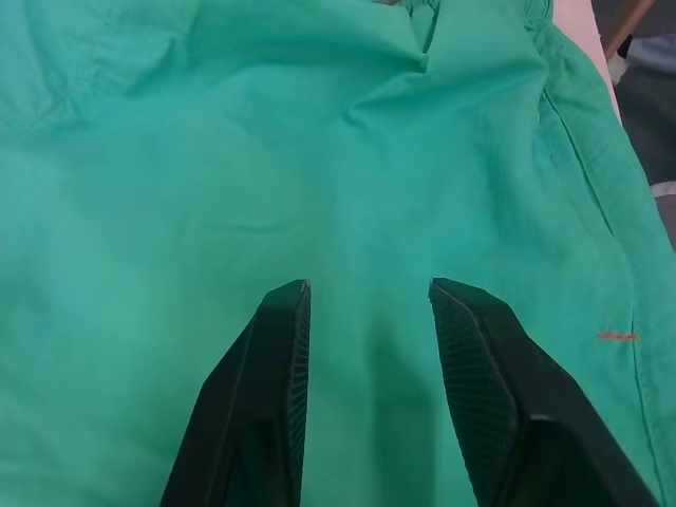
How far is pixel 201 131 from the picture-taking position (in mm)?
157

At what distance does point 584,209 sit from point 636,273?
27 mm

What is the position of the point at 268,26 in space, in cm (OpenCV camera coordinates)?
(-2.5, -8.2, 14.8)

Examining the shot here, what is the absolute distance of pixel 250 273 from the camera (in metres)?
0.137

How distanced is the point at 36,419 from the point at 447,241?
0.422 feet

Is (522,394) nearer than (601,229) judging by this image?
Yes

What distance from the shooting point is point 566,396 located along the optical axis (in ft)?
0.202

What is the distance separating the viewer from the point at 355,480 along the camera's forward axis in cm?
10.0

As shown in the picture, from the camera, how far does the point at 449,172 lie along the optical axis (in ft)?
0.511

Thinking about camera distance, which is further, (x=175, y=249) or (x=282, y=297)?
(x=175, y=249)

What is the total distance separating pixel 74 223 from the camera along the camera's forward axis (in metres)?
0.129

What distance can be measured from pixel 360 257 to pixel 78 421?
0.301 feet

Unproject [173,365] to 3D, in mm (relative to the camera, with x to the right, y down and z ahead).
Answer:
(-46, 31, 117)

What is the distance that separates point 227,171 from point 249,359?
9.8 centimetres

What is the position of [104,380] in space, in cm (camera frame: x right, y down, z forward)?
(-6.4, 3.4, 11.3)

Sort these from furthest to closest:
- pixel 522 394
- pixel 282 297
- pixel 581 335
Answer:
pixel 581 335 > pixel 282 297 > pixel 522 394

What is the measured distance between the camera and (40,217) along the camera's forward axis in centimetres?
12.9

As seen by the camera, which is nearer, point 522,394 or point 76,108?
point 522,394

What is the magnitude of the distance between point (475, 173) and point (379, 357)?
0.078 meters

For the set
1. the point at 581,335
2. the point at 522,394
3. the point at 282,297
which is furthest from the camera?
the point at 581,335

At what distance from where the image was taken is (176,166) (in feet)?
0.497

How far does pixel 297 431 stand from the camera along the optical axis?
74 millimetres

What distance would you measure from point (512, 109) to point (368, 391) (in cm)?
12.5
